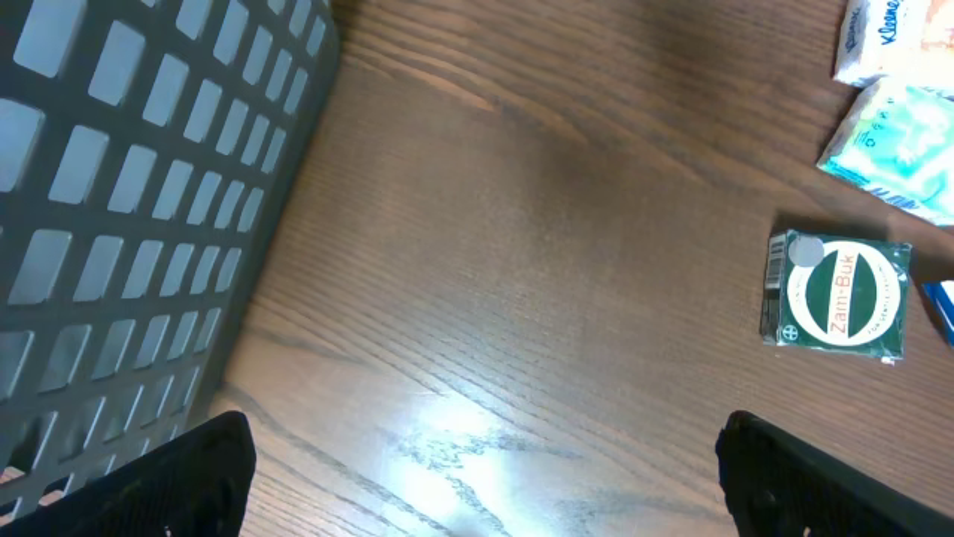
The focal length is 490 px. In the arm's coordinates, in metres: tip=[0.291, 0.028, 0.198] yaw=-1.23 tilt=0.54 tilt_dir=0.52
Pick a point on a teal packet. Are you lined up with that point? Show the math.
Teal packet: at (889, 151)
Spot straight below the gripper: (513, 350)
Offset right in the image: about 0.198 m
Offset up in the image: about 0.110 m
Image right, in the arm's axes = (cos(yaw), sin(yaw)) = (cos(-1.23), sin(-1.23)) = (0.334, -0.942)
Image up, in the arm's axes = (-sin(yaw), cos(yaw)) = (0.942, 0.334)
Move = offset right * image right + offset up * image up = 0.198 * (0.334, -0.942) + 0.110 * (0.942, 0.334) = (0.170, -0.150) m
New position = tip + move = (0.291, 0.028) + (0.170, -0.150) = (0.461, -0.122) m
Distance to move = sqrt(0.170^2 + (-0.150)^2) = 0.227 m
Lined up (within 0.02 m)? 0.227 >= 0.02, so no
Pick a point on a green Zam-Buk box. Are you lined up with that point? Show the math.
Green Zam-Buk box: at (836, 278)
Spot straight below the gripper: (513, 350)
Offset right in the image: about 0.174 m
Offset up in the image: about 0.044 m
Image right, in the arm's axes = (cos(yaw), sin(yaw)) = (cos(-1.23), sin(-1.23)) = (0.334, -0.942)
Image up, in the arm's axes = (-sin(yaw), cos(yaw)) = (0.942, 0.334)
Move = offset right * image right + offset up * image up = 0.174 * (0.334, -0.942) + 0.044 * (0.942, 0.334) = (0.100, -0.149) m
New position = tip + move = (0.291, 0.028) + (0.100, -0.149) = (0.391, -0.121) m
Distance to move = sqrt(0.100^2 + (-0.149)^2) = 0.179 m
Lined up (within 0.02 m)? 0.179 >= 0.02, so no
